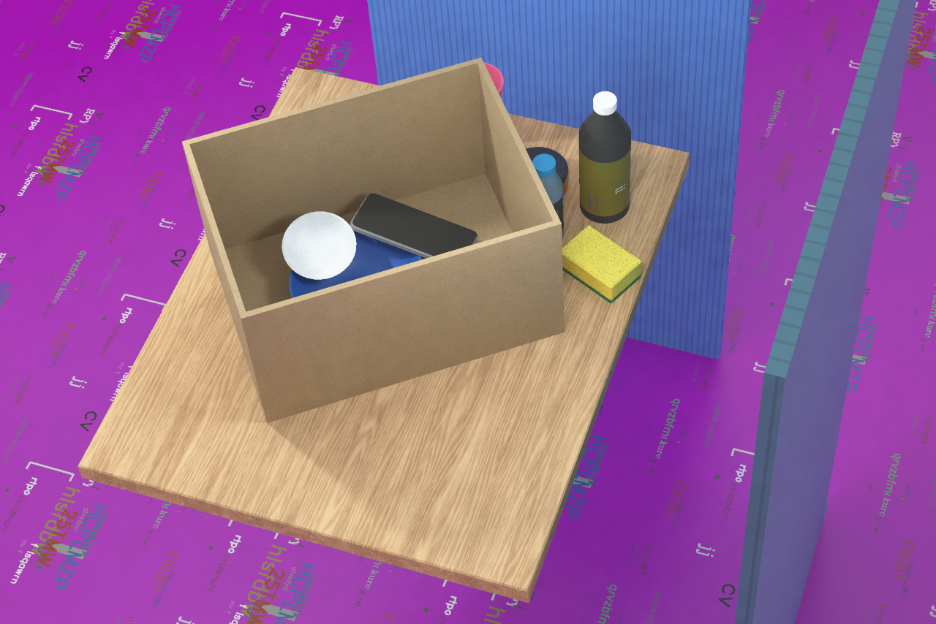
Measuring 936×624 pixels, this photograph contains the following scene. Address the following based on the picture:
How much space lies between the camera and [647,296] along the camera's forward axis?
3428 mm

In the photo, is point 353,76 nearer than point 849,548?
No

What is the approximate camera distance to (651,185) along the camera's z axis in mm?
2626

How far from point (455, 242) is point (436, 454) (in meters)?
0.30

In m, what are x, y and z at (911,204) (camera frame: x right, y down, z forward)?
(0.855, -0.207, 3.701)

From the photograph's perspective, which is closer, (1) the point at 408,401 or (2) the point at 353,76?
(1) the point at 408,401

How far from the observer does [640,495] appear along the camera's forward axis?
3340mm

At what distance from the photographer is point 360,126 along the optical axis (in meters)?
2.50

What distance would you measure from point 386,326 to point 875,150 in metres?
0.62

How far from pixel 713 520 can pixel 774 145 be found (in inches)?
34.55

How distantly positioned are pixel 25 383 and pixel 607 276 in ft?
4.84

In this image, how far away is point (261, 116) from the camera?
3.94 metres

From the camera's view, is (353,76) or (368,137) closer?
(368,137)

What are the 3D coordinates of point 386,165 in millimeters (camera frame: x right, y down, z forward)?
(-109, -196, 2571)

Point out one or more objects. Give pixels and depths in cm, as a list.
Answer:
- bowl (319, 245): 252.1 cm
- sponge (600, 264): 250.3 cm

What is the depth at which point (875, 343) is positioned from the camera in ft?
11.51

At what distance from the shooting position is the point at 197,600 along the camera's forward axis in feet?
10.70

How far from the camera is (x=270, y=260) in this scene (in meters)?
2.58
